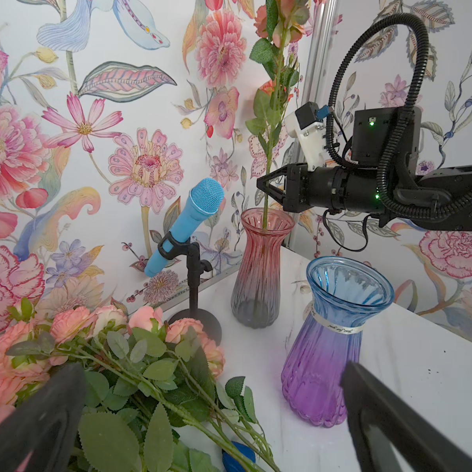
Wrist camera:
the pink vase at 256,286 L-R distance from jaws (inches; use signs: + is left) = -3.1
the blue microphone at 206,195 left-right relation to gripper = left
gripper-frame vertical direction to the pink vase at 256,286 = down
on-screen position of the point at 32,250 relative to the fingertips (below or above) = above
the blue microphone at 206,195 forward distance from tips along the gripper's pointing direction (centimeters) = 29.2
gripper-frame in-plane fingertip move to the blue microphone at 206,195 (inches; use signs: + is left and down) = [0.5, 1.6]
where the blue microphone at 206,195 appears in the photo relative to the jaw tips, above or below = above
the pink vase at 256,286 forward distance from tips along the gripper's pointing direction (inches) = 13.7
